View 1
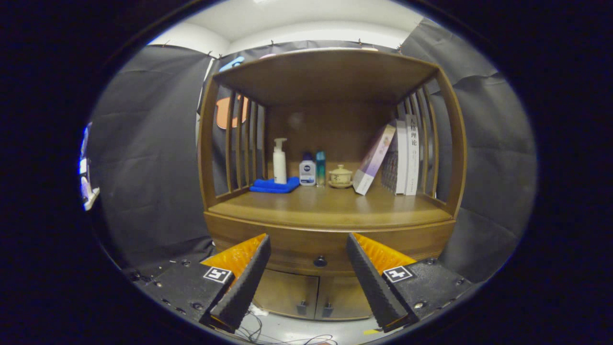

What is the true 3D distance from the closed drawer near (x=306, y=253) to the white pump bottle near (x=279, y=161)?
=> Approximately 38 cm.
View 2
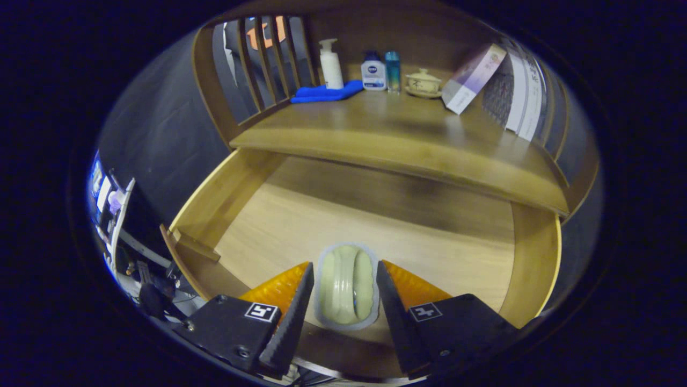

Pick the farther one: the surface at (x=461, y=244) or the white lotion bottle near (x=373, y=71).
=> The white lotion bottle near (x=373, y=71) is the more distant one.
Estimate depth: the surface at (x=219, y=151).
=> Roughly 80 cm.
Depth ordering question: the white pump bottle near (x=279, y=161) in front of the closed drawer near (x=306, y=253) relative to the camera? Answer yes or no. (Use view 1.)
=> no
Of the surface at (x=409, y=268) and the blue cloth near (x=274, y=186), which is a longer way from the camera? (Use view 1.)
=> The blue cloth near (x=274, y=186) sits farther back.
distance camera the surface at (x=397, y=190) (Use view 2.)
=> It's roughly 27 cm from the lens.
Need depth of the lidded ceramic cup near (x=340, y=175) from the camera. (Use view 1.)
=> Roughly 50 cm.
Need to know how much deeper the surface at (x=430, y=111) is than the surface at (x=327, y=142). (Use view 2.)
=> Estimated 5 cm.
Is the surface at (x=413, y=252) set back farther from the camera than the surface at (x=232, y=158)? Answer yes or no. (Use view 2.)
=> no
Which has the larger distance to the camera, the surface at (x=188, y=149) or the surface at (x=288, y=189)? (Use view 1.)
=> The surface at (x=188, y=149), it's more distant.
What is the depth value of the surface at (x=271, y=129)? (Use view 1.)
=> 60 cm from the camera.
